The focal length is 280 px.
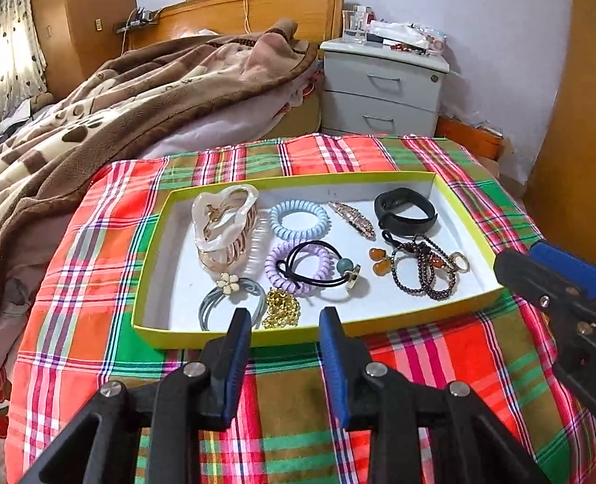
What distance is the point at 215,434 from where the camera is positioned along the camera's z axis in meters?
0.141

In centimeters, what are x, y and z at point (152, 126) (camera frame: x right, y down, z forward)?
(-28.0, -22.5, 46.1)

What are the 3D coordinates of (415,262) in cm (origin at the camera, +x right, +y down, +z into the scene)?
(10.3, 1.8, 23.3)

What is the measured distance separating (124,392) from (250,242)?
0.191 meters

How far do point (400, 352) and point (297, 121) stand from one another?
0.787 m

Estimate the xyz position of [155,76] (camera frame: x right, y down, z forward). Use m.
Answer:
(-0.503, -0.602, 0.792)

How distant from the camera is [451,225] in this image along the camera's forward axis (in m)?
0.257

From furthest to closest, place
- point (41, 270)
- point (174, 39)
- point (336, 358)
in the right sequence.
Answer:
point (174, 39), point (41, 270), point (336, 358)

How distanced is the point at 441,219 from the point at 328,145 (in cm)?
17.1

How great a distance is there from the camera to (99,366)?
0.525 feet

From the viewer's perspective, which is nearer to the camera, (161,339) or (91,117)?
(161,339)

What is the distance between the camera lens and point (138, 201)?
29.0 cm

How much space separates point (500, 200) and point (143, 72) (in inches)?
50.75

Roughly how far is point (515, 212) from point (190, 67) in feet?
3.566

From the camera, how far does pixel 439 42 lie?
2.568 feet

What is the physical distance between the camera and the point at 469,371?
0.540 feet

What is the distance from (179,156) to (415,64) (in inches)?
28.74

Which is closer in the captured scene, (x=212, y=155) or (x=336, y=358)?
(x=336, y=358)

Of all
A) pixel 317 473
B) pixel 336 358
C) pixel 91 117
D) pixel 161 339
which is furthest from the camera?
pixel 91 117

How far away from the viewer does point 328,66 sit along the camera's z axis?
0.774m

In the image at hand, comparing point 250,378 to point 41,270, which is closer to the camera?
point 250,378

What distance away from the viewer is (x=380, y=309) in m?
0.202

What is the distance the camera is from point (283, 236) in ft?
0.811
